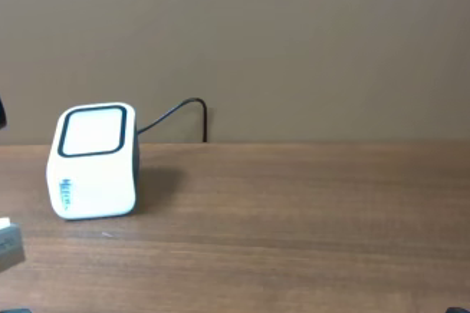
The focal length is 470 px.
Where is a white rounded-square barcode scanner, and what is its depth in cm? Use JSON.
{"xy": [94, 160], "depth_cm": 48.2}
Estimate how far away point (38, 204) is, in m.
0.531
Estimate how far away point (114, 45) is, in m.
0.612
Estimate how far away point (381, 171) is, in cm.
53.4
